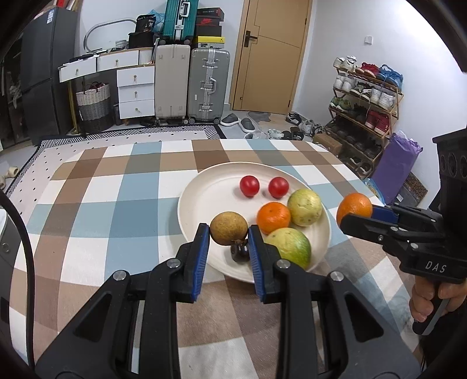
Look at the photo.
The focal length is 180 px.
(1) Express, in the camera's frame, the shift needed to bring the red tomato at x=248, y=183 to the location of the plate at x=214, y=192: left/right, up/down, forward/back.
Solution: left by 48 mm, then down by 13 mm, then forward by 5 mm
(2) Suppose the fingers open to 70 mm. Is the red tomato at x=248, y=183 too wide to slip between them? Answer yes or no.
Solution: no
